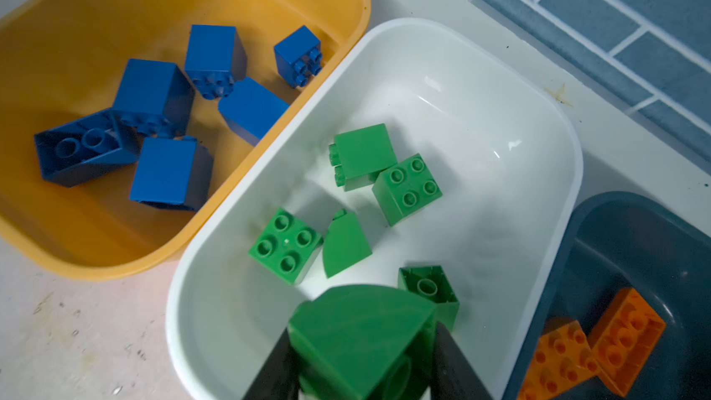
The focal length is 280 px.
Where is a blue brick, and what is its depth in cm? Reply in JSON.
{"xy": [174, 168], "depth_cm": 18.0}
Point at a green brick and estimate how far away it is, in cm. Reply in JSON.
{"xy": [406, 189], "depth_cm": 18.8}
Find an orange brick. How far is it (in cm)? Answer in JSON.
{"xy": [624, 336], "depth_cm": 20.9}
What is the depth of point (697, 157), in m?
0.300
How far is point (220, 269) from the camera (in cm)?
16.1
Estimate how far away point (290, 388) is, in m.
0.074
